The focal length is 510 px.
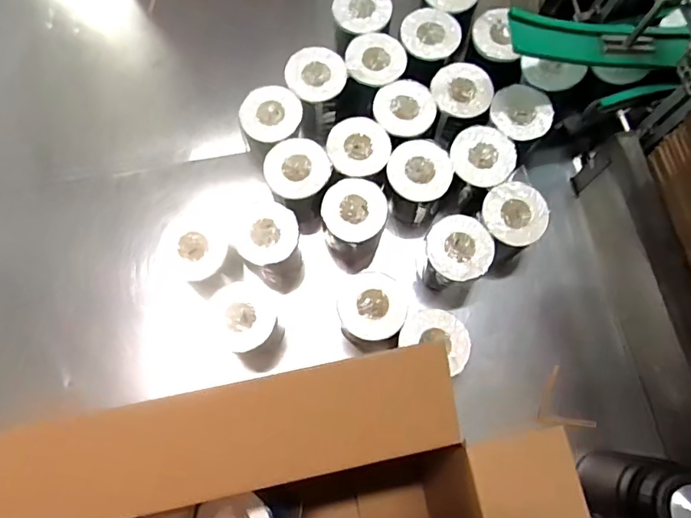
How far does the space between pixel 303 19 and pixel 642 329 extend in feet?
2.643

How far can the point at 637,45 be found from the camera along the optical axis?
2.278 ft

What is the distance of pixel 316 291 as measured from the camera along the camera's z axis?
2.694 feet

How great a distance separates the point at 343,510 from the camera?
0.682 metres

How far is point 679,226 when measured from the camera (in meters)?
0.645

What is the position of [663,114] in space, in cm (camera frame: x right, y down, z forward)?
(43.0, -19.6, 69.1)

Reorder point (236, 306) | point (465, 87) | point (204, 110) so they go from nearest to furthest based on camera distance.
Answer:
point (236, 306), point (465, 87), point (204, 110)

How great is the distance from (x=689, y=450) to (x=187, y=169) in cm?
84.7

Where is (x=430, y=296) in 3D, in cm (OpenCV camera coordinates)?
(13.4, 6.0, 80.2)

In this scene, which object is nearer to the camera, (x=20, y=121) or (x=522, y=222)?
(x=522, y=222)

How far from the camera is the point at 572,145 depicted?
2.751 ft

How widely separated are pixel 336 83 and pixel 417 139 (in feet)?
0.496

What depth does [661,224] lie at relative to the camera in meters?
0.663

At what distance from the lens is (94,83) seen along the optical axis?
88.0 cm

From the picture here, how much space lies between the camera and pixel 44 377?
895 mm

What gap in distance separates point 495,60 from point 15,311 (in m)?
0.905

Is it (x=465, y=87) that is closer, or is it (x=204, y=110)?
(x=465, y=87)

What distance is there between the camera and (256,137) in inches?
29.20

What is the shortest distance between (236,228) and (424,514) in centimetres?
46.5

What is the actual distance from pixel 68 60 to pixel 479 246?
754mm

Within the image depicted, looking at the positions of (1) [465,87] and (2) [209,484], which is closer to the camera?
(2) [209,484]

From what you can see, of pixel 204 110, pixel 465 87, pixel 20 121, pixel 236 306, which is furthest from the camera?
pixel 204 110

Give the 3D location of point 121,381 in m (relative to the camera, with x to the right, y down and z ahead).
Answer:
(-0.337, 0.185, 0.766)
